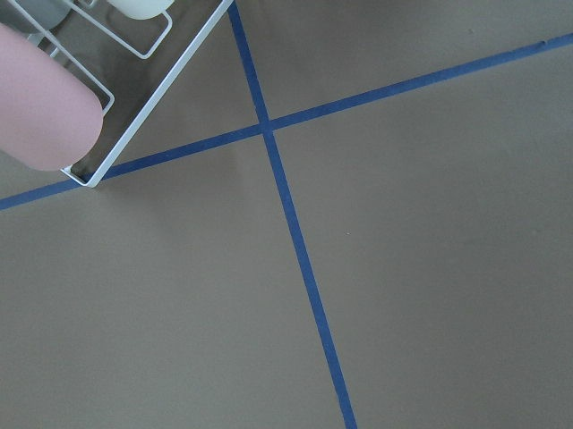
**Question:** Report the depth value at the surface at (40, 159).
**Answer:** Approx. 0.34 meters.

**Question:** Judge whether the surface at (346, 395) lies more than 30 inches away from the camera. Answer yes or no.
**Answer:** No.

